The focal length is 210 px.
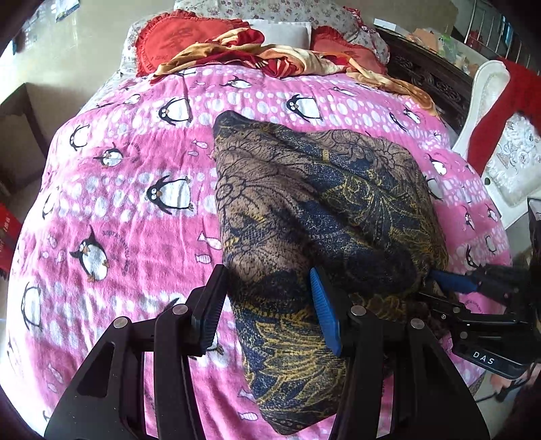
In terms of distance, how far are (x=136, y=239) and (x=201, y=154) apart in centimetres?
12.7

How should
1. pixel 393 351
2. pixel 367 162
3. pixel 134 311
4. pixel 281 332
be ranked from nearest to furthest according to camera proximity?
pixel 393 351 → pixel 281 332 → pixel 134 311 → pixel 367 162

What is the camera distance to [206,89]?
26.4cm

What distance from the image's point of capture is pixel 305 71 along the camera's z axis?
331mm

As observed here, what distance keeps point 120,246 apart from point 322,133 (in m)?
0.249

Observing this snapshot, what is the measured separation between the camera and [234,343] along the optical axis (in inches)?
5.43

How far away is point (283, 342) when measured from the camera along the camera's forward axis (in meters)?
0.101

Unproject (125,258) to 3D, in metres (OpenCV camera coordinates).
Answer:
(-0.129, 0.033, 0.156)

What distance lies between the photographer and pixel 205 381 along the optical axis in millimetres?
118

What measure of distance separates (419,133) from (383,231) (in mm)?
344

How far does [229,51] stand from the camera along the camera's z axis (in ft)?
0.961

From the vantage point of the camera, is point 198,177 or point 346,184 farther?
point 198,177

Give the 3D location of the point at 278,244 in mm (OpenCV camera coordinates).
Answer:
(6, 13, 123)

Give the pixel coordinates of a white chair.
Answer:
[487,102]

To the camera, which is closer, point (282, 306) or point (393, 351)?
point (393, 351)

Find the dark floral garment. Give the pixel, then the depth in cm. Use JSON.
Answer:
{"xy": [314, 217], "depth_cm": 14.4}

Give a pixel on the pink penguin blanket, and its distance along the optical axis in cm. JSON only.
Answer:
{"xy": [128, 210], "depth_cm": 18.0}

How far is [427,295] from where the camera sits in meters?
0.128

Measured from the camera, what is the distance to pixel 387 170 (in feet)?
0.599

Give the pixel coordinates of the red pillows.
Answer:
(189, 41)

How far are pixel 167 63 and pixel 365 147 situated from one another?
1.197ft
